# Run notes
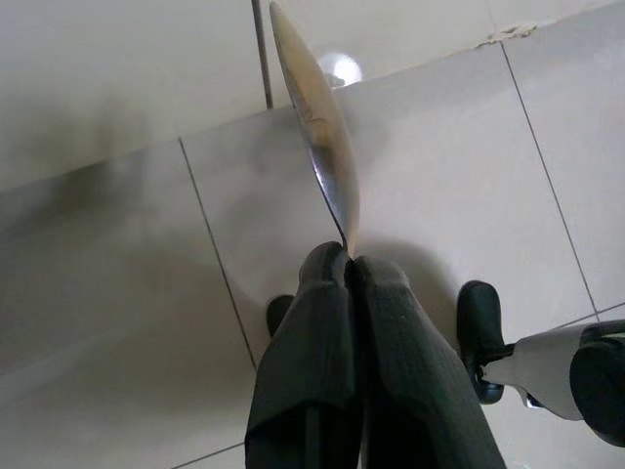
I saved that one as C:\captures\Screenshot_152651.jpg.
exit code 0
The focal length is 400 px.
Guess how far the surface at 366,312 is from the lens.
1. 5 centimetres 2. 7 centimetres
2

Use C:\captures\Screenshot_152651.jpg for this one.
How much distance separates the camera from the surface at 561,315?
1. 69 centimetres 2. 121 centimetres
1

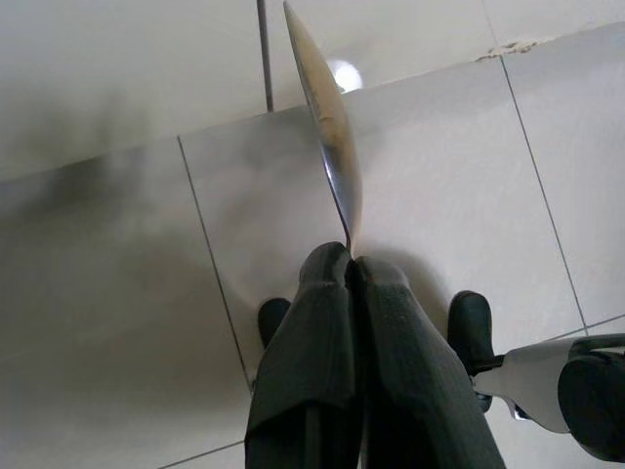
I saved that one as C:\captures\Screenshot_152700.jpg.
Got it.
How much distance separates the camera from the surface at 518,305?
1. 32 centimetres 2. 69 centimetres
2

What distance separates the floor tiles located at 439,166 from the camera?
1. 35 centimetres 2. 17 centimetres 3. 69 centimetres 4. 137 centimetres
3

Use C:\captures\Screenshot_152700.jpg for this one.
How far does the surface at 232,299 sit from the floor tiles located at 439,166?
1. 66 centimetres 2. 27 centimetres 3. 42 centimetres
3

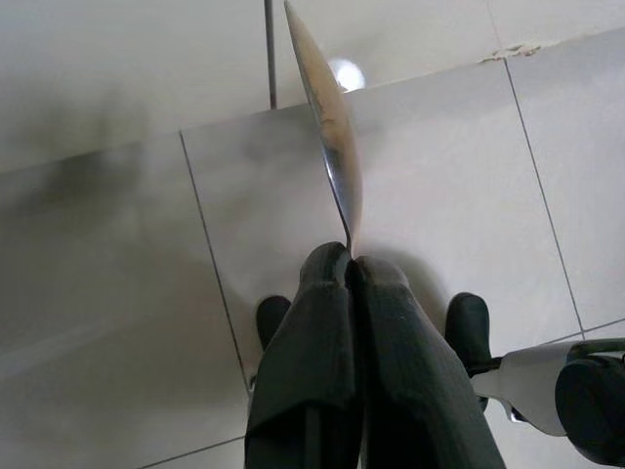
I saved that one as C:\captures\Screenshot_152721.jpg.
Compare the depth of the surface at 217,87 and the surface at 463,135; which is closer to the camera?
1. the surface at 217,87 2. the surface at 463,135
1

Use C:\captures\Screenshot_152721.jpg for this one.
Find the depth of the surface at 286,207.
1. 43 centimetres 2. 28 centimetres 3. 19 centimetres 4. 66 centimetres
4

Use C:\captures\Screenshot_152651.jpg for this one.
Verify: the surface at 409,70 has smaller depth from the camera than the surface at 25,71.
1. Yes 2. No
2

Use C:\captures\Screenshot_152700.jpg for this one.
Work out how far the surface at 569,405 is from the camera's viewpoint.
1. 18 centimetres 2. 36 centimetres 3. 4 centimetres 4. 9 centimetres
2

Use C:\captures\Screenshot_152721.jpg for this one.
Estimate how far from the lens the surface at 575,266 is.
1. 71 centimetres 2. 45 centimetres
1

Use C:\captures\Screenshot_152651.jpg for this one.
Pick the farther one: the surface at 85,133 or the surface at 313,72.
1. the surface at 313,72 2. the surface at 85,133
2

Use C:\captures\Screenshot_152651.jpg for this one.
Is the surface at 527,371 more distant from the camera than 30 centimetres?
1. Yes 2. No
1

